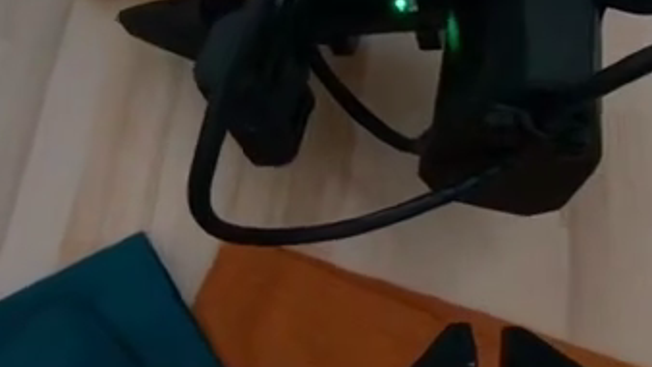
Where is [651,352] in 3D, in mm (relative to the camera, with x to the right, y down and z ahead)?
(156, 81, 274)

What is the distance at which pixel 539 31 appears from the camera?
186 mm

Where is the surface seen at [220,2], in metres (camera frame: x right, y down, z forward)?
(-0.042, -0.075, 0.284)

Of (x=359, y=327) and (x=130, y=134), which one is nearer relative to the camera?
(x=359, y=327)

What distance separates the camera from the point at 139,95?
32.1 centimetres

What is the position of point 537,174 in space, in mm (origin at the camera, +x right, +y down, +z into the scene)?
(68, -3, 195)

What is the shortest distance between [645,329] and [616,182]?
7.8 cm

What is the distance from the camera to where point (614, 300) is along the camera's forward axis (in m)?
0.284

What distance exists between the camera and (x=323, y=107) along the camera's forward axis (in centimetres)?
32.2

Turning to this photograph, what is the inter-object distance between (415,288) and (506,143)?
0.372 feet

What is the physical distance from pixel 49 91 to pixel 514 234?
22.9 cm

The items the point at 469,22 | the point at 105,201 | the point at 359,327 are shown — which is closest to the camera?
the point at 469,22

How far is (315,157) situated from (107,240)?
0.328ft

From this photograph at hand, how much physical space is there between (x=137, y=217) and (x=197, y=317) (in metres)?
0.055

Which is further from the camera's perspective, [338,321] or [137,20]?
[137,20]

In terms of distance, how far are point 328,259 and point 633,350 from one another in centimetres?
15.2

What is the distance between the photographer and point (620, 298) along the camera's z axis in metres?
0.285

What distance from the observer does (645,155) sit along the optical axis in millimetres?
315

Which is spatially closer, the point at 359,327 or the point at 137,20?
the point at 359,327

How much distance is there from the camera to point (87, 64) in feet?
1.074

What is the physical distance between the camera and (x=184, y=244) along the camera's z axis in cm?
29.3

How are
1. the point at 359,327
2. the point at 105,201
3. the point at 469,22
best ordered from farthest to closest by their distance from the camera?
the point at 105,201
the point at 359,327
the point at 469,22

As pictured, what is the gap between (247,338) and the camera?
0.271 m
